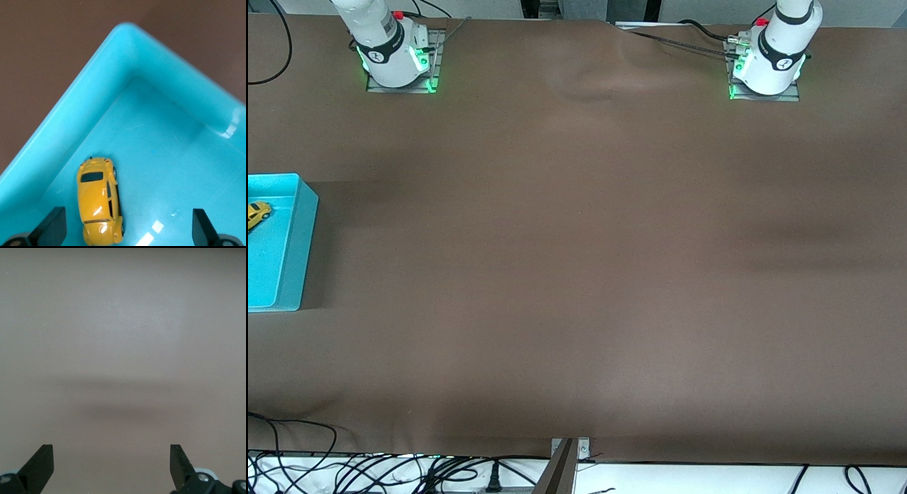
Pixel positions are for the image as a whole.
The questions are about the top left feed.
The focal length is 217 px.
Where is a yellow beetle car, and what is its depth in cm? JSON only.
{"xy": [99, 202], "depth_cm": 24.0}
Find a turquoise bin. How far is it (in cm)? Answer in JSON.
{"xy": [77, 100], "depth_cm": 20.1}
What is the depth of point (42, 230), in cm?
11.8
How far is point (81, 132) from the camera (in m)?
0.268
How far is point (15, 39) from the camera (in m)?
0.295
